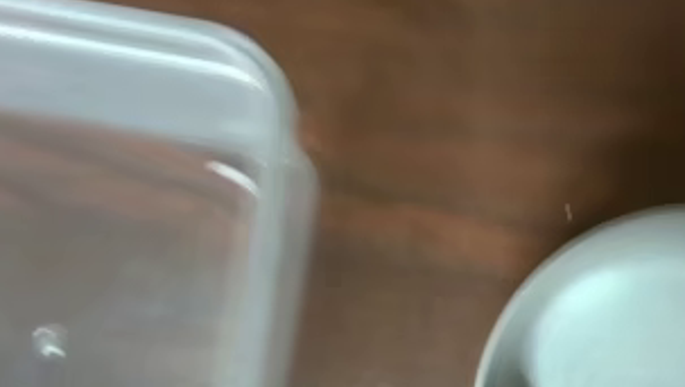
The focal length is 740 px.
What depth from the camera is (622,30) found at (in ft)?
0.814

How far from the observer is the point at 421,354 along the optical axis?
0.244 metres

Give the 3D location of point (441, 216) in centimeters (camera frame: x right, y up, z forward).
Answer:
(3.4, -0.8, 24.9)

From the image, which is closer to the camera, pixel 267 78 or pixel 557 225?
pixel 557 225

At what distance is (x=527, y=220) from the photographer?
0.244 meters

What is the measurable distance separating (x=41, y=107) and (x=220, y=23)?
7.2 centimetres

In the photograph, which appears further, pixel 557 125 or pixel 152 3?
pixel 152 3

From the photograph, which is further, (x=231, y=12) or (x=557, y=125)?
(x=231, y=12)

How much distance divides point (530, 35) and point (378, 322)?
11.1 centimetres

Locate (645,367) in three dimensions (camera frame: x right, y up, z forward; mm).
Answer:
(99, -57, 230)

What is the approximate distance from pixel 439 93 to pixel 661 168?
7.8 cm

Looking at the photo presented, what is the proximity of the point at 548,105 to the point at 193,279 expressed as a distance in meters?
0.136

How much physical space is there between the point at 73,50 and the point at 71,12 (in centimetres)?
1.5

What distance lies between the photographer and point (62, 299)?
26.6cm

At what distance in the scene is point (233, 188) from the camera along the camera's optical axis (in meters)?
0.262

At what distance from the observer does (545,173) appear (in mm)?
246

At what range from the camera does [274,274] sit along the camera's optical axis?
255mm

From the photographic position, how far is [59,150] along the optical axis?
273 mm

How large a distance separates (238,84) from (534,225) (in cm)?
11.4

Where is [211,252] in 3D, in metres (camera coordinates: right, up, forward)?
(-0.045, -0.021, 0.260)

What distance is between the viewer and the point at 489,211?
24.7 cm
